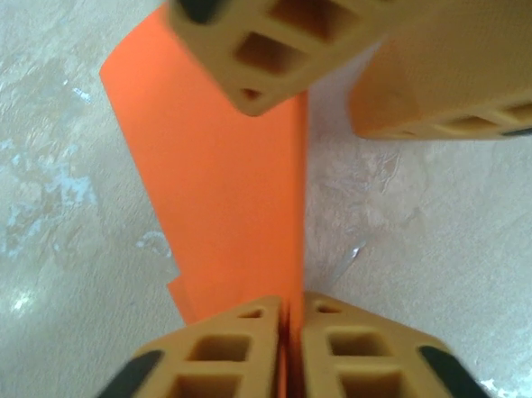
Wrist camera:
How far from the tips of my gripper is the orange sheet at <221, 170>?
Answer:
0.057 meters
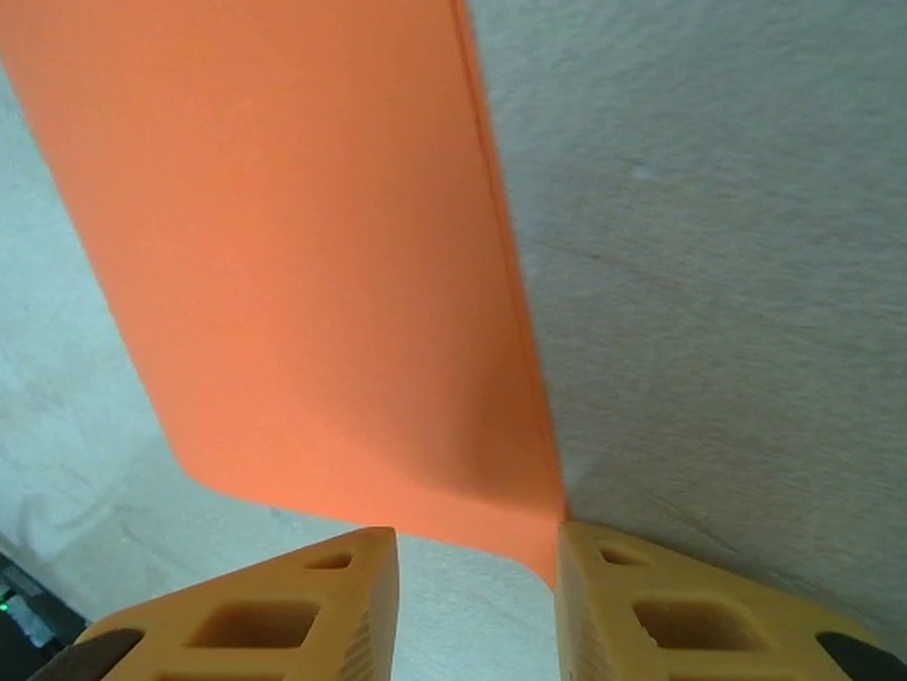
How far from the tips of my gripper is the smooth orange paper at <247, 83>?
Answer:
0.070 meters
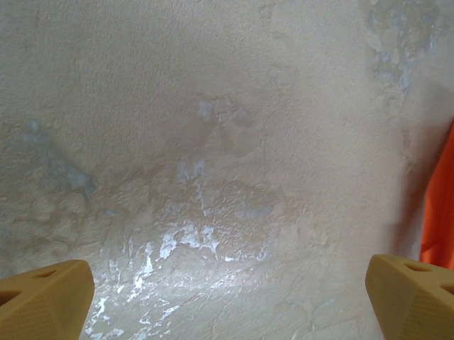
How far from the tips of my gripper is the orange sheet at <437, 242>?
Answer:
0.188 meters
